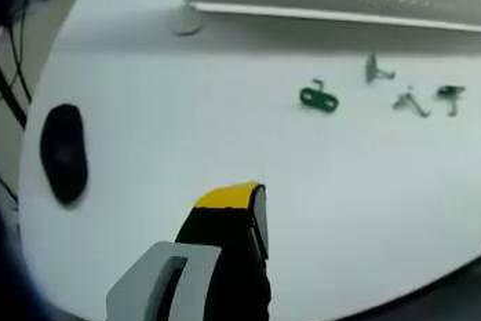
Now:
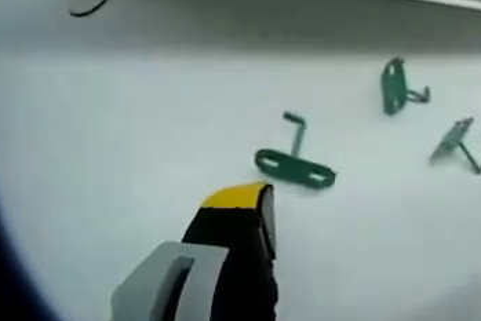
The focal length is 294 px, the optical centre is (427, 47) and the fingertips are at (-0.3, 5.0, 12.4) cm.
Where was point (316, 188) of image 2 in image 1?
[327, 111]
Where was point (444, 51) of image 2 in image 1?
[420, 56]
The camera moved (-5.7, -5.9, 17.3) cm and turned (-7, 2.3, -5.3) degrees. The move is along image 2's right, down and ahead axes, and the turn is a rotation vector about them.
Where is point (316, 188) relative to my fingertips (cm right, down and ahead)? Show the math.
Same point in image 1: (327, 111)
Lens distortion: too large to triangulate
Depth by eye: about 14.2 cm
Right of the camera: about -6.2 cm
Down from the camera: about 7.8 cm
Offset = (right, down, depth) - fingertips = (-6.2, 7.8, 14.2) - (-0.3, 5.0, 12.4) = (-5.9, 2.8, 1.8) cm
Would the fingertips close on that exact spot? no
